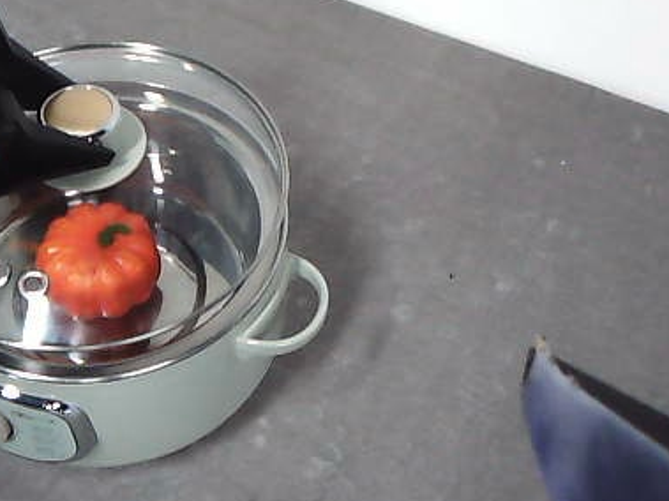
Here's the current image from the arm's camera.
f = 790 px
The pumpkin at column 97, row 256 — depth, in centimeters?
About 50.4 cm
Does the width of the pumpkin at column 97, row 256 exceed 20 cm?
No
